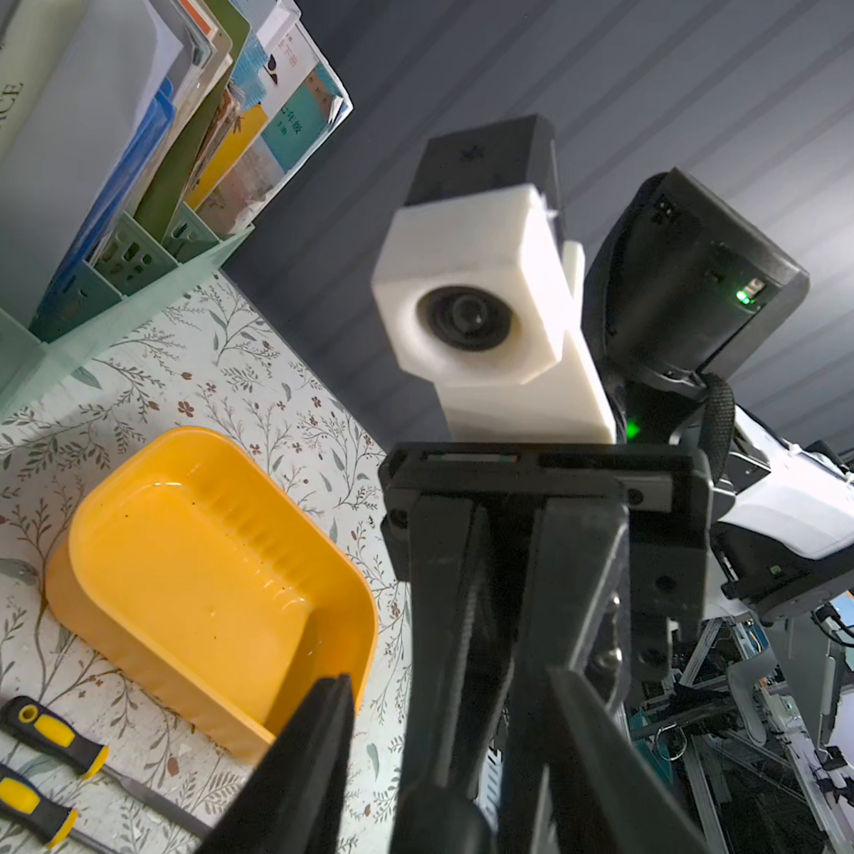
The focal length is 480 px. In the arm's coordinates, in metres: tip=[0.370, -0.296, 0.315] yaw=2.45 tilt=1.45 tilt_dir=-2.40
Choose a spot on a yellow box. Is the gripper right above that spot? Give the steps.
Yellow box: pixel (202, 582)
Going straight down, the gripper lands at: (424, 704)
Offset right in the picture ~ 0.043 m, after correcting for the viewing angle (in raw pixels, the point is left of the landing spot)
Offset up in the picture ~ 0.186 m
Picture right, in the arm's axes = (cos(yaw), sin(yaw)) = (cos(2.45), sin(2.45)) = (-0.770, 0.638)
Picture up, in the arm's axes = (-sin(yaw), cos(yaw)) = (-0.638, -0.770)
Move = offset right * picture right + offset up * picture up = 0.043 * (-0.770, 0.638) + 0.186 * (-0.638, -0.770) = (-0.152, -0.116) m
Target = tip + move = (0.370, -0.296) + (-0.152, -0.116) = (0.218, -0.412) m
Length of the move = sqrt((-0.152)**2 + (-0.116)**2) = 0.191 m
Lined up (within 0.02 m)? 0.191 >= 0.02, so no
